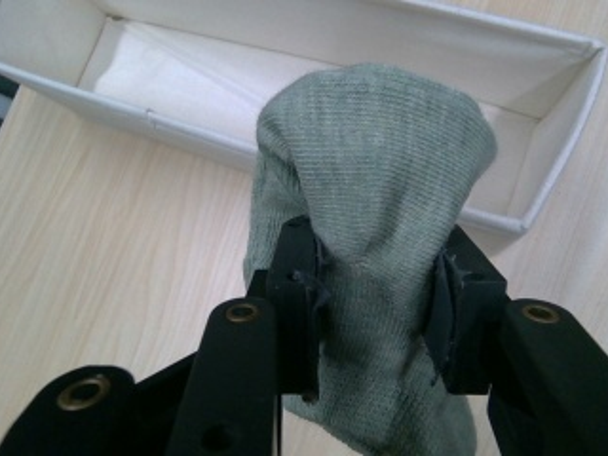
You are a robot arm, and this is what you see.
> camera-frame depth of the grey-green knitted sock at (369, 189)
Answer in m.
Approx. 0.090 metres
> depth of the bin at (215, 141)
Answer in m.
Approx. 0.241 metres
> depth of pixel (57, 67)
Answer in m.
Approx. 0.380 metres
